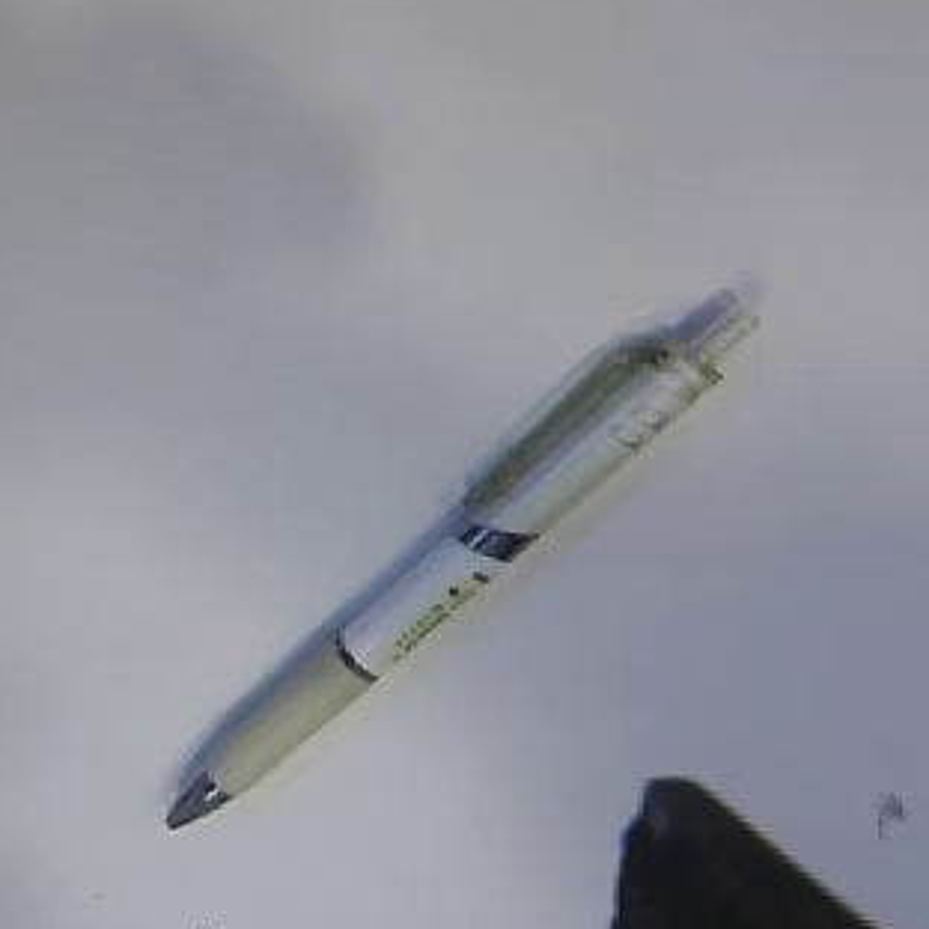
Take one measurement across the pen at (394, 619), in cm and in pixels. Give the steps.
Actual size ≈ 14.8 cm
Edge pixels: (179, 829), (734, 289)
Size in pixels = √((734 - 179)² + (829 - 289)²) = 774 px
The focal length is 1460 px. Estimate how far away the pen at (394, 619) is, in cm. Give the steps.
Depth = focal length · actual size / size in pixels = 1460 · 14.8 / 774 = 27.9 cm
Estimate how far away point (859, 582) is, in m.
0.266
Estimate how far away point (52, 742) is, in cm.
30.3
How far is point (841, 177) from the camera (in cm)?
24.5
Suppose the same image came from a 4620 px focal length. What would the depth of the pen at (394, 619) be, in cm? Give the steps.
Depth = focal length · actual size / size in pixels = 4620 · 14.8 / 774 = 88.3 cm
